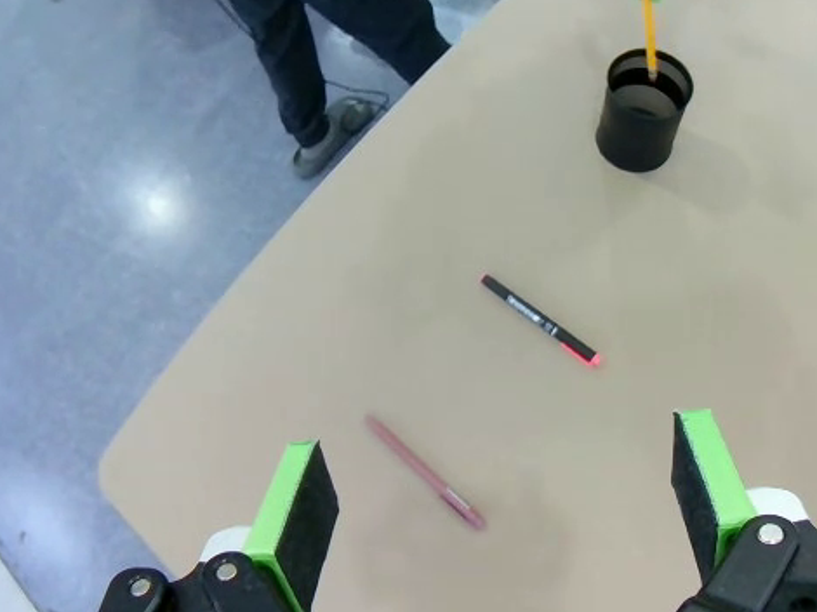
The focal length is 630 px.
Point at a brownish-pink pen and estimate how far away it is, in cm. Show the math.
Pixel: (428, 472)
Edges: (366, 417), (482, 527)
Size in the image = sqrt((482 - 366)^2 + (527 - 417)^2) = 160 px
True size: about 14.3 cm
Depth = focal length * true size / size in the image = 630 * 14.3 / 160 = 56.3 cm
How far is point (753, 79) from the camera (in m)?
0.68
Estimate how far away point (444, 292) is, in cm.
59.7
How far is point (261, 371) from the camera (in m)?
0.57
